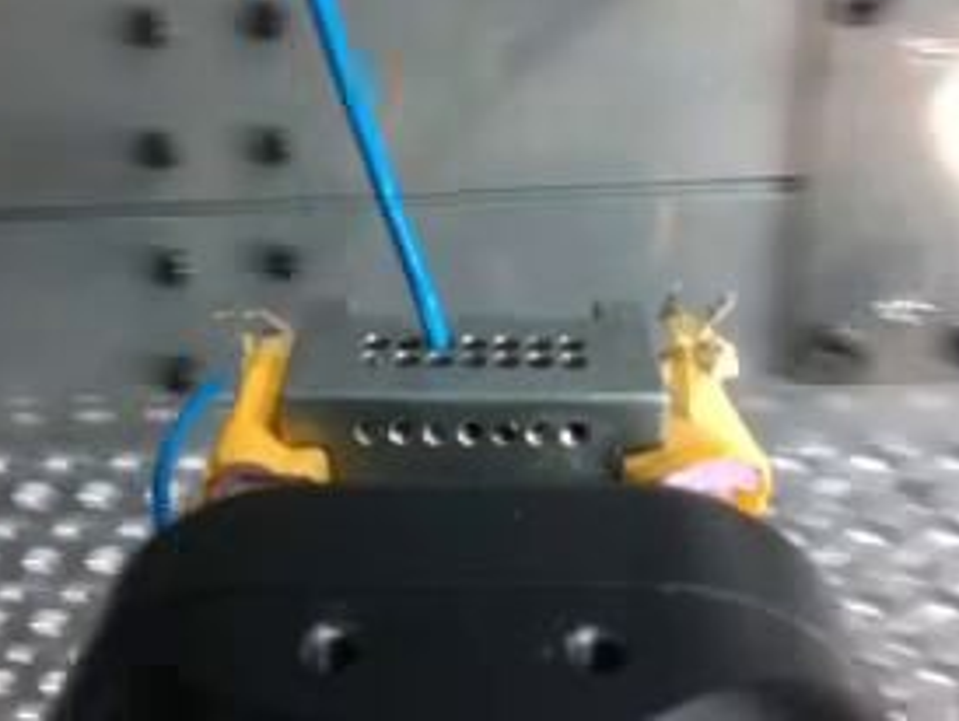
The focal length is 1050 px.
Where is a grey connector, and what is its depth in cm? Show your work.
Location: (502, 407)
Opposite edges: (288, 403), (662, 389)
Size in the image = √((662 - 288)² + (403 - 389)²) = 374 px
Physical size ≈ 4.2 cm
Depth = focal length · physical size / size in the image = 1050 · 4.2 / 374 = 11.8 cm
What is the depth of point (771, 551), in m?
0.087
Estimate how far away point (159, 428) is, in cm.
31.3
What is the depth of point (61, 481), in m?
0.321
